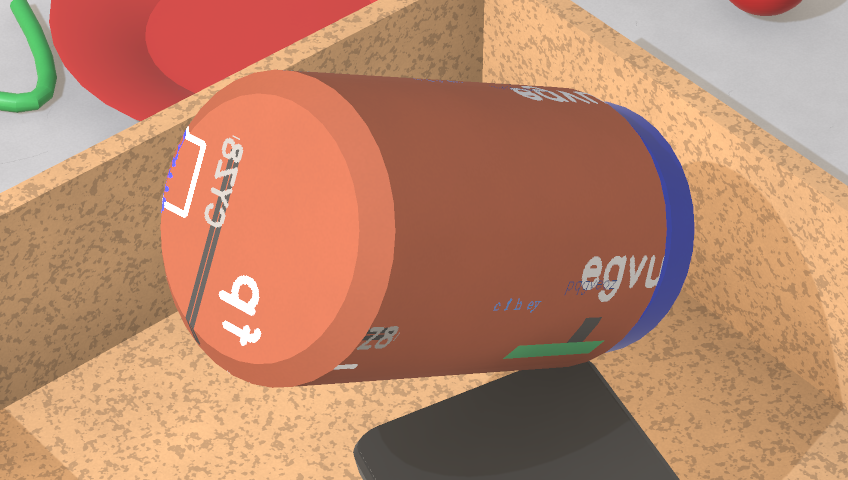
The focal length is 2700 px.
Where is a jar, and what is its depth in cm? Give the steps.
Location: (418, 228)
Edge pixels: (428, 79), (428, 376)
Size in pixels = 376 - 79 = 297 px
True size ≈ 7.5 cm
Distance = focal length * true size / size in pixels = 2700 * 7.5 / 297 = 68.2 cm
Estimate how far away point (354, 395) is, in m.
0.806
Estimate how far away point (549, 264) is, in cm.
68.2
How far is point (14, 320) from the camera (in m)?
0.784
